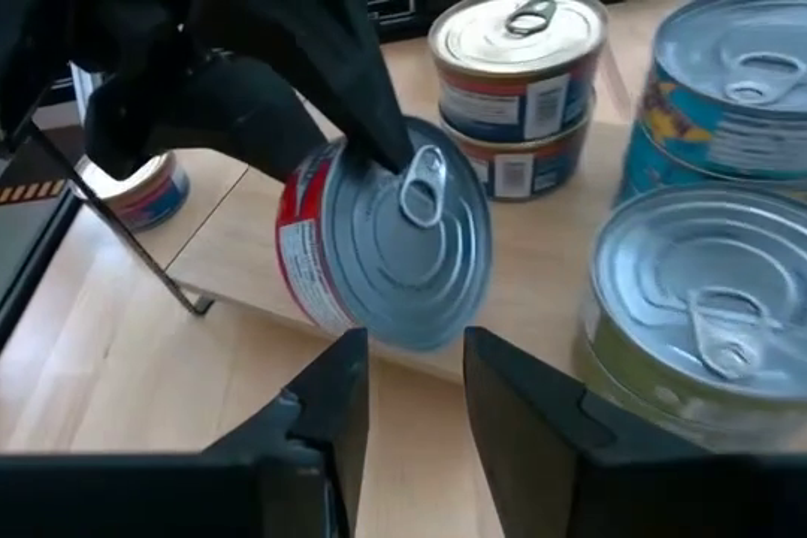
Input: Is the blue-and-red labelled tin at 514,66 on the left or right of the gripper as seen in the photo?
Output: right
Input: to point at the gold lid at 498,38 how must the gripper move in left right and up down
(in cm)
Output: right: 5.4 centimeters, up: 7.8 centimeters
Input: In this picture, the green-labelled can at 715,322 is left of the gripper or right?
Output: right
Input: how much further does the gripper need to advance to be level with the blue-and-red labelled tin at 514,66
(in cm)
Output: 14.1 centimeters
